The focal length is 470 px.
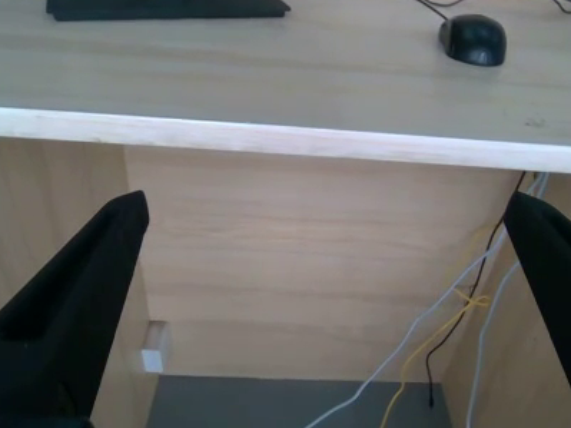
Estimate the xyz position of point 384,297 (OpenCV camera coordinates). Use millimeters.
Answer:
(223, 188, 1042)

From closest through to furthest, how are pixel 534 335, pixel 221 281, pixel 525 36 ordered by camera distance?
pixel 525 36 < pixel 534 335 < pixel 221 281

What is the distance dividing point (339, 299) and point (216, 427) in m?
0.43

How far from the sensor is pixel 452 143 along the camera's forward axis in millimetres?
280

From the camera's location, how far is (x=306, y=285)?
1.02m

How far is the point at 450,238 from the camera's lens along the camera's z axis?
3.073 ft

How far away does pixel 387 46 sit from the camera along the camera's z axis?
433mm

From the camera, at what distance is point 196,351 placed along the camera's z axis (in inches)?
46.10

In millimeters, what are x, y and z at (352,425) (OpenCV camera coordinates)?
(164, 514, 1115)

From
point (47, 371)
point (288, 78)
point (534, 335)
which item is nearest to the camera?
point (47, 371)

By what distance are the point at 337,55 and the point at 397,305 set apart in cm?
77.6

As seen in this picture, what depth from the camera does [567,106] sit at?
0.34m

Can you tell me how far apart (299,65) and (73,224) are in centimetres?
41.4

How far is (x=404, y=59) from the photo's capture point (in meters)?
0.40

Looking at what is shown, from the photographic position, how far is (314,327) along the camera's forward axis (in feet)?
3.63

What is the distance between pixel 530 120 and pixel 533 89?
0.07m

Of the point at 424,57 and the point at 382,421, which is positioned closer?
the point at 424,57

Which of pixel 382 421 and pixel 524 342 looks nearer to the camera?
pixel 524 342

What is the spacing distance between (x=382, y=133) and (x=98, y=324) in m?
0.21

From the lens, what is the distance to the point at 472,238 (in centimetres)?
93.5

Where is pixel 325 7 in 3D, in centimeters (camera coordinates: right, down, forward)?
(4.7, -23.4, 53.8)

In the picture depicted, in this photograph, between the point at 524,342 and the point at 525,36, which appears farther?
the point at 524,342

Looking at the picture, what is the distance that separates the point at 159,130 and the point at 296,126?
80mm
